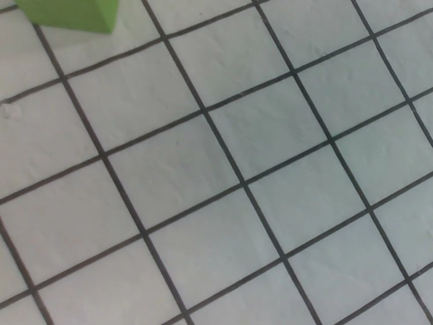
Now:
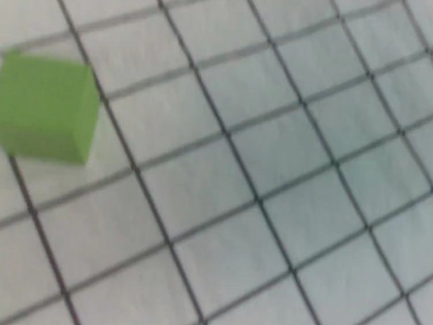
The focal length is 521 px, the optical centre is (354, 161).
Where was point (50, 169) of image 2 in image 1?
[77, 38]
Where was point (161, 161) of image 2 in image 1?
[188, 32]
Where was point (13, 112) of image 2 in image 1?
out of view
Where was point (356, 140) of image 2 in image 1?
[391, 17]
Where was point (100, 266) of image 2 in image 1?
[133, 136]
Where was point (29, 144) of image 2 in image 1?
[53, 8]
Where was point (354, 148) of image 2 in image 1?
[388, 26]
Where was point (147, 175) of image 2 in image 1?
[174, 47]
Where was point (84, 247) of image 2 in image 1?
[116, 117]
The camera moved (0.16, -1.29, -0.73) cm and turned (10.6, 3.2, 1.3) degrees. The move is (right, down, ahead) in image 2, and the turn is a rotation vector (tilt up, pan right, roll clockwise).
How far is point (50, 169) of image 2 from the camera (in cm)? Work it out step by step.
In image 1: (77, 38)
Lens distortion: small
Without the rotation = (77, 38) rotated by (-10.6, -3.2, -1.3) degrees = (44, 141)
Parallax in y = 141 − 169 = -28 px
Pixels from centre = 141 − 161 = -20 px
Depth = (focal length × move down − pixels from centre × move ahead) / parallax = (521 × (-1.29) − (-20) × (-0.73)) / (-28) = (-672.09 − 14.6) / (-28) = -686.69 / (-28) = 24.5 cm
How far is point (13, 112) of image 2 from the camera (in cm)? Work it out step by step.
In image 1: out of view, so can't triangulate
Depth by eye ≈ 22.1 cm
